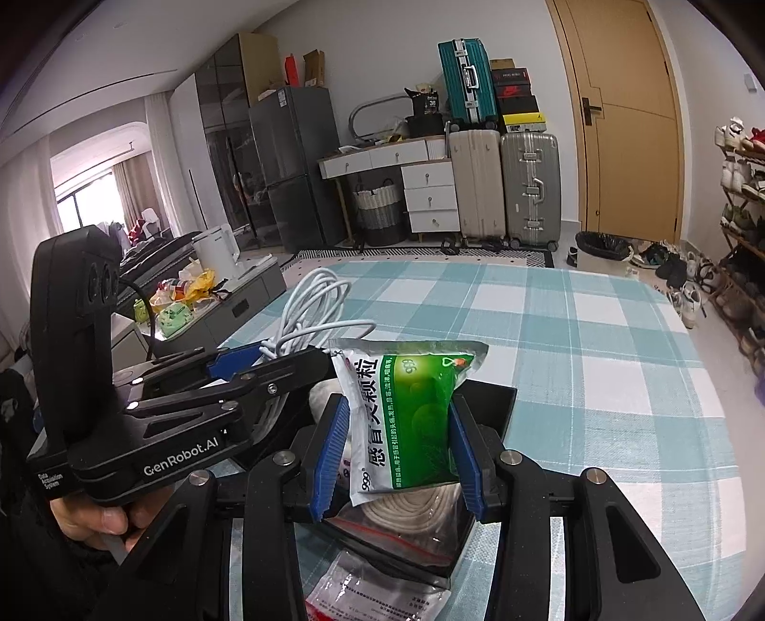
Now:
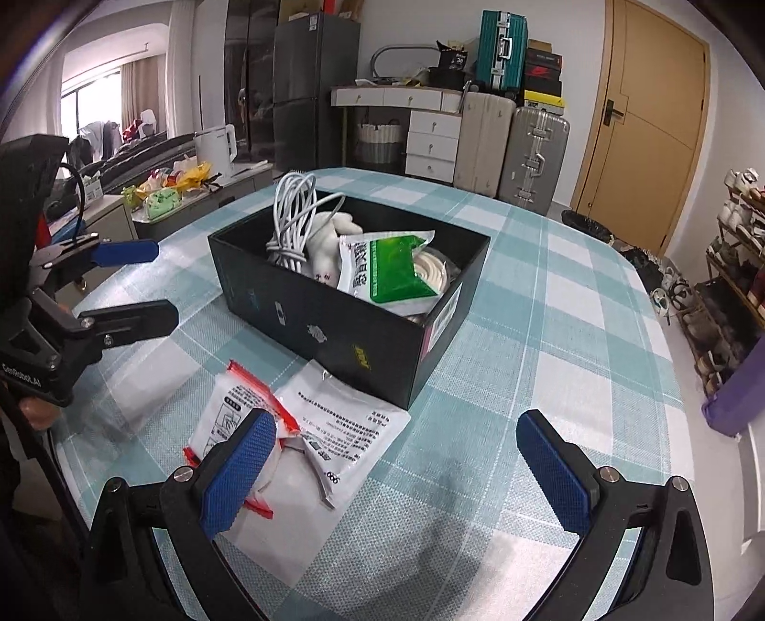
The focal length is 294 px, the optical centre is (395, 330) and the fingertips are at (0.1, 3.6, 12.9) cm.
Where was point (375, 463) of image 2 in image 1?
out of view
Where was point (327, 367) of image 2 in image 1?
[362, 557]
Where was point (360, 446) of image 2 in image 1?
out of view
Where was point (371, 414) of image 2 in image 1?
[412, 600]
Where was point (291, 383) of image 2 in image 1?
[331, 576]
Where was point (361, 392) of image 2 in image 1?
[398, 578]
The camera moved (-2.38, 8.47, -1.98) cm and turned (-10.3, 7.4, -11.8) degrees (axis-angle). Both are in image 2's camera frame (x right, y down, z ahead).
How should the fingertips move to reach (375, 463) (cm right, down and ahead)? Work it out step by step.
Match in image 1: out of view, so can't triangulate
Estimated depth: about 14.5 cm
Right of the camera: about -1.1 cm
Down from the camera: about 7.1 cm
Offset = (right, down, depth) - fingertips = (-1.1, 7.1, 14.5) - (0.1, 3.6, 12.9) = (-1.2, 3.5, 1.6) cm
Is that point where the fingertips would close? no
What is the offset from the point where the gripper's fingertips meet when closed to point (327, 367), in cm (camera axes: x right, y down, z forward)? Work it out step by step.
Match in image 1: (362, 557)
Lens distortion: too large to triangulate
Estimated depth: about 18.5 cm
Right of the camera = (x - centre x) * depth / focal length = (327 - 395) * 18.5 / 294 = -4.3 cm
Down from the camera = (y - centre y) * depth / focal length = (367 - 330) * 18.5 / 294 = 2.3 cm
Offset = (right, down, depth) - fingertips = (-4.3, 2.3, 18.5) - (0.1, 3.6, 12.9) = (-4.4, -1.3, 5.6) cm
Is that point where the fingertips would close? no
